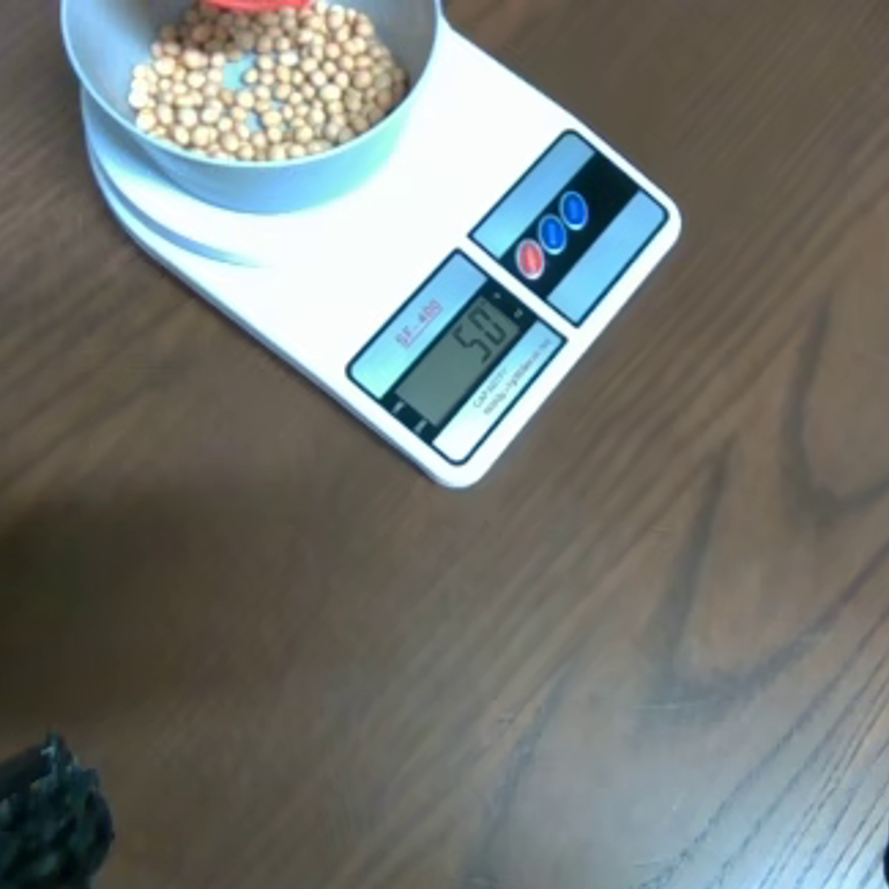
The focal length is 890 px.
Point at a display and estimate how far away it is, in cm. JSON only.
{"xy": [447, 373], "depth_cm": 33.0}
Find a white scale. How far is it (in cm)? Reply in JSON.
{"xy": [378, 285], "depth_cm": 33.1}
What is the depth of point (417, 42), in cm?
31.2
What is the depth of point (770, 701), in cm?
32.9
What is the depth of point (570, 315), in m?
0.345
